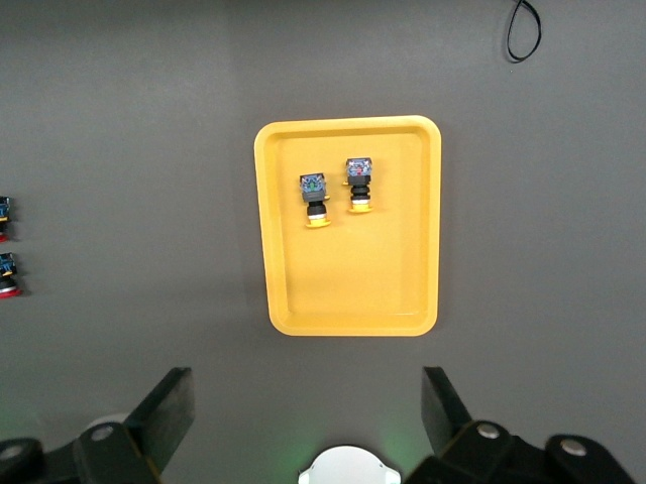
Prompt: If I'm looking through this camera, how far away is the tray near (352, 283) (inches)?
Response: 24.9in or so.

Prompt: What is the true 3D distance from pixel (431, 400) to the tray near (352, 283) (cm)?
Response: It comes to 49.8cm.

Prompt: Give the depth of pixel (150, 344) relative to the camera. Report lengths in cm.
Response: I'd estimate 70.5cm.

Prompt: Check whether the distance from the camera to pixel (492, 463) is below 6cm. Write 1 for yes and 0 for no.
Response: 0

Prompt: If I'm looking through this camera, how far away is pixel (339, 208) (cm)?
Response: About 60.3cm.

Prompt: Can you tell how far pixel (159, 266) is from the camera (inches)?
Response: Looks like 26.1in.

